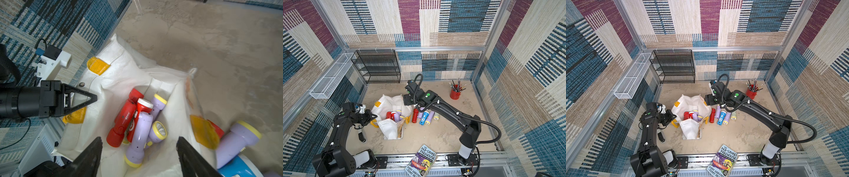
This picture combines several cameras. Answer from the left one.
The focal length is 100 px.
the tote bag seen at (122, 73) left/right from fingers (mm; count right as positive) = -45
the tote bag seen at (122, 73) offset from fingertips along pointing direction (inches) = 7
